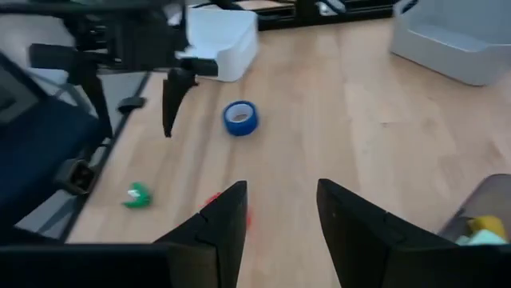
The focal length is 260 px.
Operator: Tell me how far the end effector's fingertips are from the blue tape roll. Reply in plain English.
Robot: Distance from the claw tips to the blue tape roll is estimated at 0.355 m.
